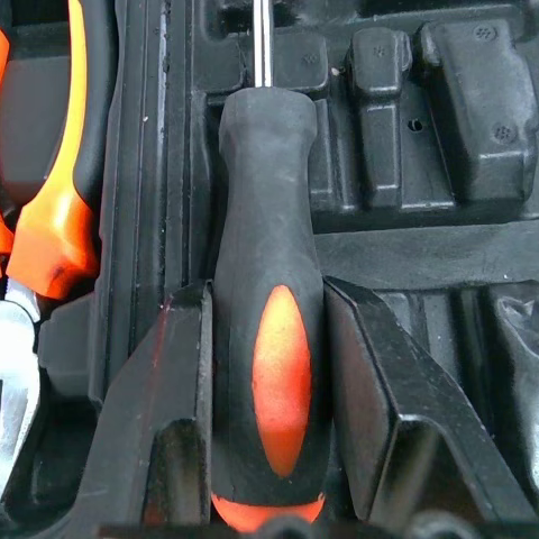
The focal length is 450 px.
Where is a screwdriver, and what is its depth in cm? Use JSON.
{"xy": [266, 336], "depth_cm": 7.5}
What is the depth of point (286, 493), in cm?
7.1
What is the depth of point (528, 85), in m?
0.105
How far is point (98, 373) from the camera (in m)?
0.095
